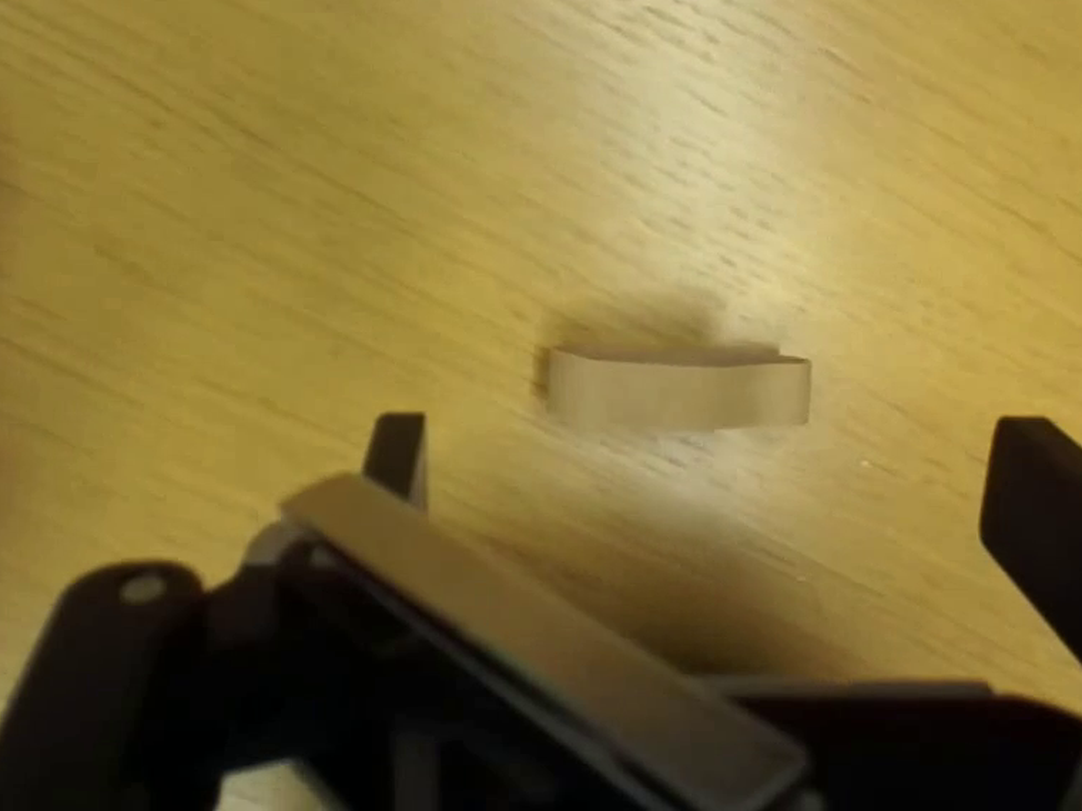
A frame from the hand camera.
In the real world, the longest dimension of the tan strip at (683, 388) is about 5.4 centimetres.
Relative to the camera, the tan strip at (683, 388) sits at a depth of 21.1 centimetres.
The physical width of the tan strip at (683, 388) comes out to 1.6 centimetres.
